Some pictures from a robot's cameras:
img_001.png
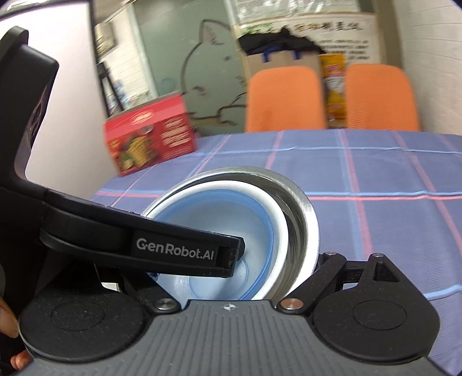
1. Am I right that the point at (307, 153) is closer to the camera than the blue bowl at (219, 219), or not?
no
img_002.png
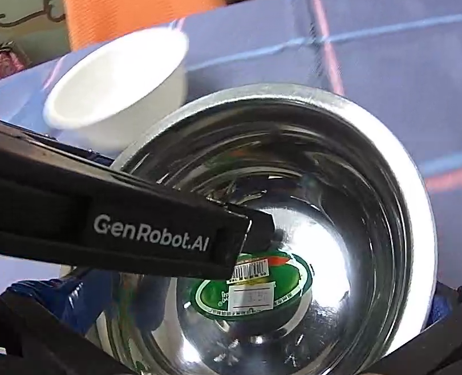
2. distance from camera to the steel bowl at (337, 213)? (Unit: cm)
It's about 15 centimetres away.
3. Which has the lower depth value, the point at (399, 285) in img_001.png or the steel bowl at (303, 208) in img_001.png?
I'd say the point at (399, 285) in img_001.png.
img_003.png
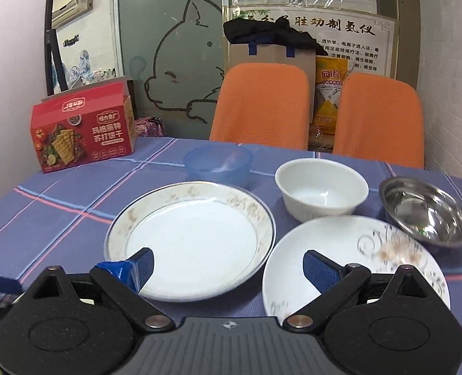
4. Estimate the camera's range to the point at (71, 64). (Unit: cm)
It's 161 centimetres away.
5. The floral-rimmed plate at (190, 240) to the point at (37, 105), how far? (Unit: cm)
Around 46 centimetres, point to point.
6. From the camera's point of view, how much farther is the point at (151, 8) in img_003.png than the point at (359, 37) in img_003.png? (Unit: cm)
Approximately 27 centimetres.
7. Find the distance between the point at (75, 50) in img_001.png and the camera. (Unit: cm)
About 47 centimetres.
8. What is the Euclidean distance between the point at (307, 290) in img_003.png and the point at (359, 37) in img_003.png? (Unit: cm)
Best guess: 128 centimetres.
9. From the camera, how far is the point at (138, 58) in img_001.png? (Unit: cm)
Depth: 151 centimetres.
